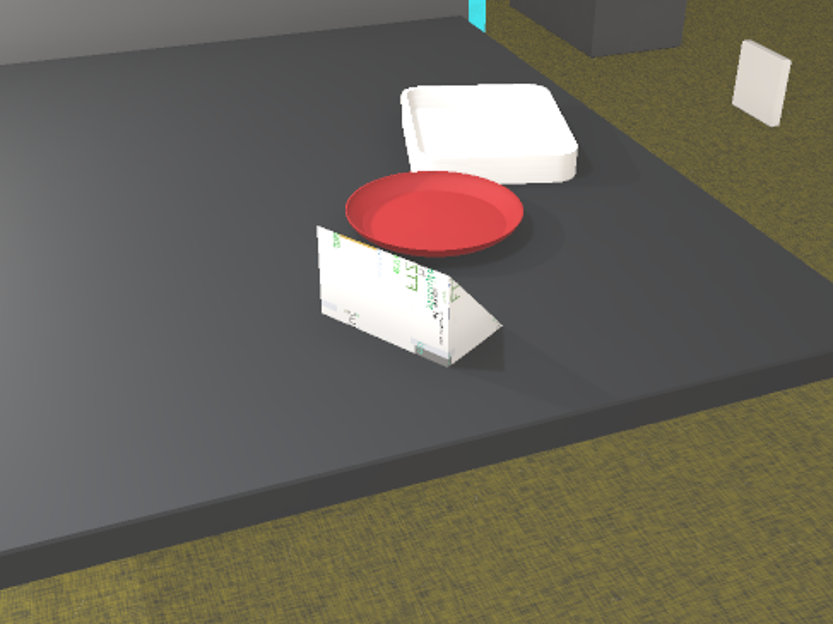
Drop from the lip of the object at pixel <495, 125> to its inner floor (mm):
24
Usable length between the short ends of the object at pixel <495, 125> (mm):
190
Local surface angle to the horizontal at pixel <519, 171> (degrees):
90
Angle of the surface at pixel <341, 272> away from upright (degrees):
0
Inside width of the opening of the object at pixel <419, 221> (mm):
160
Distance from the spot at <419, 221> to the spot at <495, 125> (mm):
245
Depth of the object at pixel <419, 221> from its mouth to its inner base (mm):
14
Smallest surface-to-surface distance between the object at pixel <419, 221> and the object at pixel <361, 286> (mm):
30
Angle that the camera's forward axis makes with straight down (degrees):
58
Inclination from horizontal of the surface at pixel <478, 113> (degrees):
2
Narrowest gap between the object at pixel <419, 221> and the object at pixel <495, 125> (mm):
6
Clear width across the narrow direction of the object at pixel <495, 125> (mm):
155
